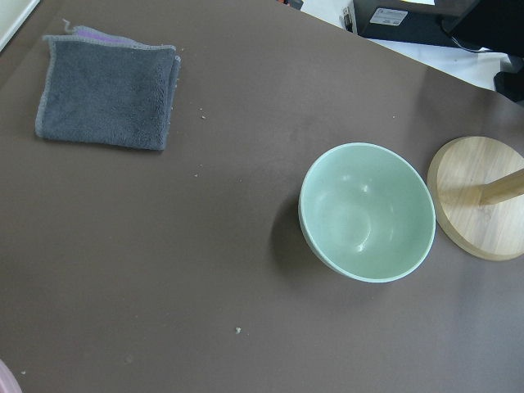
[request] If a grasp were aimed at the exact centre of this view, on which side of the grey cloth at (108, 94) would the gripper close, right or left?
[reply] right
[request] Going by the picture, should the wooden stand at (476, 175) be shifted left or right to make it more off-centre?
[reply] right
